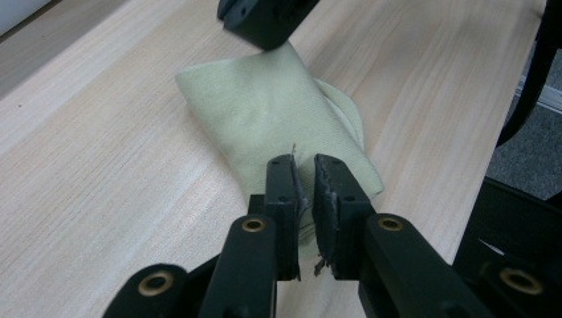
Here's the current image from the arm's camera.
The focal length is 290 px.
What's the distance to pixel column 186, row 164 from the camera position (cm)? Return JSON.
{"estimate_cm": 13.2}
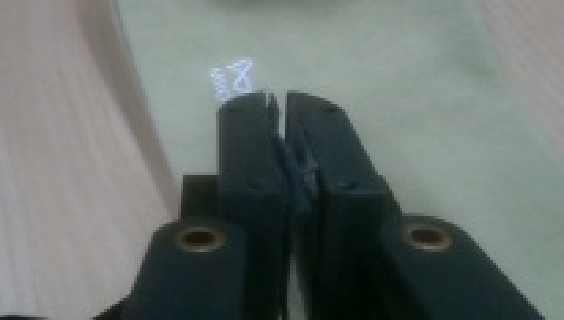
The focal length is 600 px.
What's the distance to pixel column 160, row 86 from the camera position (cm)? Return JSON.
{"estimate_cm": 13.4}
